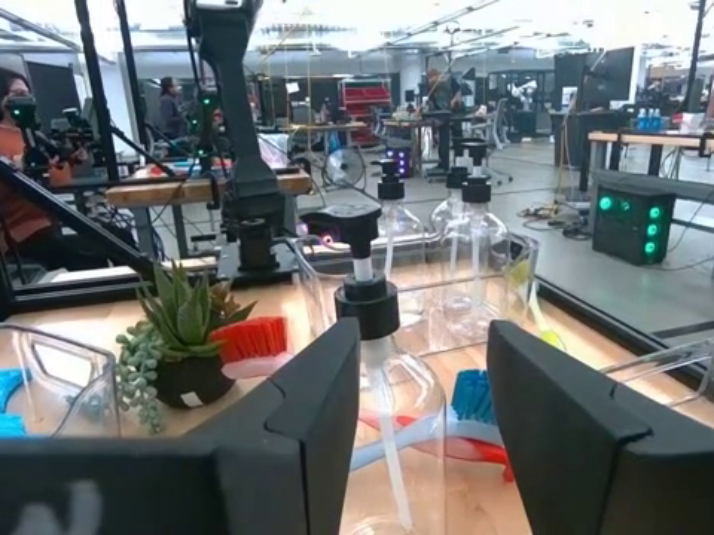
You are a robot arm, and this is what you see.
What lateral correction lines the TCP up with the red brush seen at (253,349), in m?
Left by 0.110 m.

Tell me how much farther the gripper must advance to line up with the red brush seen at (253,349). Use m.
0.249 m.

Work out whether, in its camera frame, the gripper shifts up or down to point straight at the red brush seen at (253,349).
Down.

